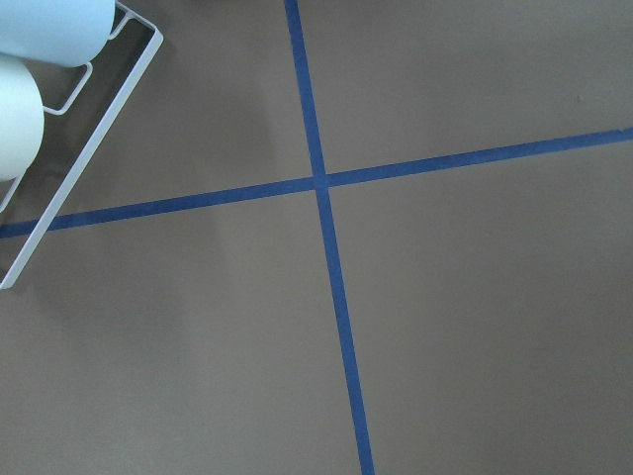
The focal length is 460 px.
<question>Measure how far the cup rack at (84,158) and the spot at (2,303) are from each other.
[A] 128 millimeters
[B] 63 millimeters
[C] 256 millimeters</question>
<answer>A</answer>
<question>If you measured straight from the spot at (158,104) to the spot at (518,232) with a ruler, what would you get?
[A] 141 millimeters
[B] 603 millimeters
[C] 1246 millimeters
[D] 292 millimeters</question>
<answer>D</answer>
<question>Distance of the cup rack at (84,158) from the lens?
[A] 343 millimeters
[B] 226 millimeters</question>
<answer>A</answer>
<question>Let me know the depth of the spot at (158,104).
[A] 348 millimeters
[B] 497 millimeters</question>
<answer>A</answer>
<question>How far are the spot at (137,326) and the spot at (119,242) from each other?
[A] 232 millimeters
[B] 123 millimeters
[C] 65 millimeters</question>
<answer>C</answer>
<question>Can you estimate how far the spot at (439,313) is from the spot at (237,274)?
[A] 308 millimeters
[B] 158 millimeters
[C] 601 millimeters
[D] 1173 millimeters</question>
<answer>B</answer>
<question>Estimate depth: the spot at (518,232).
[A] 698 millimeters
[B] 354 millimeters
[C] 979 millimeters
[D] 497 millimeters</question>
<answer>B</answer>
